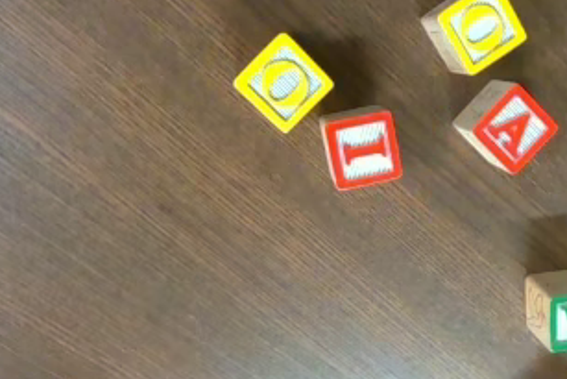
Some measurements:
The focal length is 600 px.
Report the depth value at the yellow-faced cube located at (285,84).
24.8 centimetres
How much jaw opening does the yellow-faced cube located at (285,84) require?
3.1 centimetres
